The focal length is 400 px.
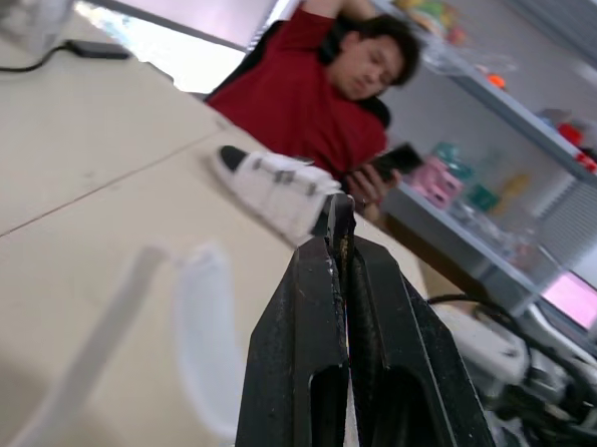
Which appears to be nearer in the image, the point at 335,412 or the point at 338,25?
the point at 335,412

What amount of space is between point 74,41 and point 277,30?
2.188ft

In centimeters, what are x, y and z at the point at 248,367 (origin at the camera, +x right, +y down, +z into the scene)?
(-0.8, 2.3, 6.3)

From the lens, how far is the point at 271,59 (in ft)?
3.303

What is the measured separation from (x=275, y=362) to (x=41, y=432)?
155 mm

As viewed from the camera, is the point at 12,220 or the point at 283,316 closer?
the point at 283,316

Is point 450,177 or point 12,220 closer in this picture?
point 12,220

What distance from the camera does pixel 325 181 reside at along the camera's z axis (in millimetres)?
442

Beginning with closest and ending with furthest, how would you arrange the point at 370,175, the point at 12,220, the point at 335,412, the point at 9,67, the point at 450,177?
the point at 335,412 → the point at 12,220 → the point at 9,67 → the point at 370,175 → the point at 450,177

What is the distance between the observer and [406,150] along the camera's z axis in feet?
2.603

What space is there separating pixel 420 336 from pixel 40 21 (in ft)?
1.640

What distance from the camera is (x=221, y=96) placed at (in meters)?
0.961

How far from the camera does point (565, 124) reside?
50.92 inches

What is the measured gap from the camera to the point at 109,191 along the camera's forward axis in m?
0.318

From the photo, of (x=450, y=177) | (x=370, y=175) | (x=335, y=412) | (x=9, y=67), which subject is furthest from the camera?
(x=450, y=177)

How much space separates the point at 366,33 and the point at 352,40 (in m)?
0.040

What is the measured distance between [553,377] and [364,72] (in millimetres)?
881

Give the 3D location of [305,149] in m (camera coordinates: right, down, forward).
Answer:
(0.017, -0.177, 0.951)

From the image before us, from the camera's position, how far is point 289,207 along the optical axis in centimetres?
43.0

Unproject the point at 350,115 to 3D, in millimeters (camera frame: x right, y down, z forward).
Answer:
(137, -284, 1038)

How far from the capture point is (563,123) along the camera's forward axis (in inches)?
51.14

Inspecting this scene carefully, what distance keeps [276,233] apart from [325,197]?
6.7 cm

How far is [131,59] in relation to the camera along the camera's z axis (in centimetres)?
60.4
